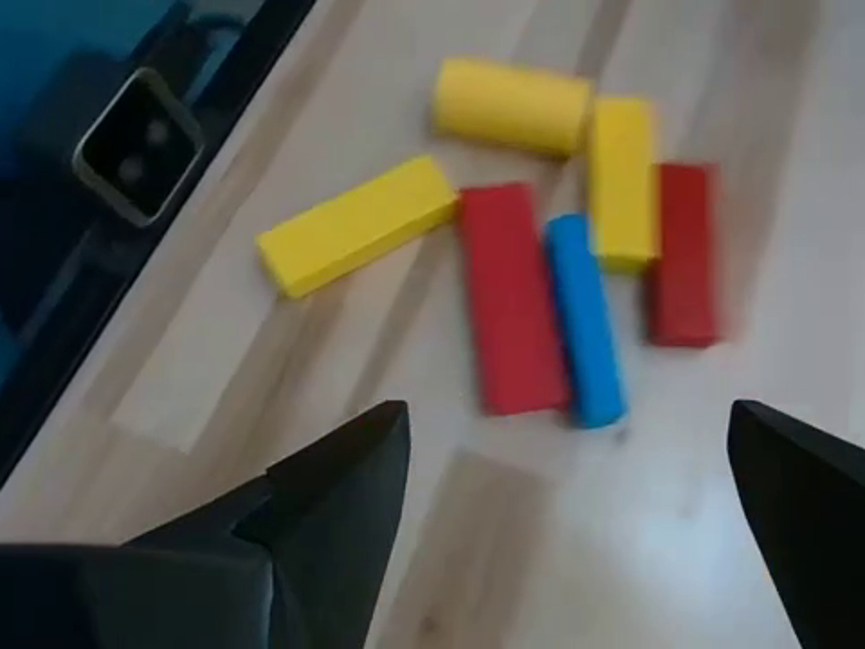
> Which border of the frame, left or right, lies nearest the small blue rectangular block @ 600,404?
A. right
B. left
A
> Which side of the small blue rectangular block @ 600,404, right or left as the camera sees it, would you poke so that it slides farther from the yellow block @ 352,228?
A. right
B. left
B
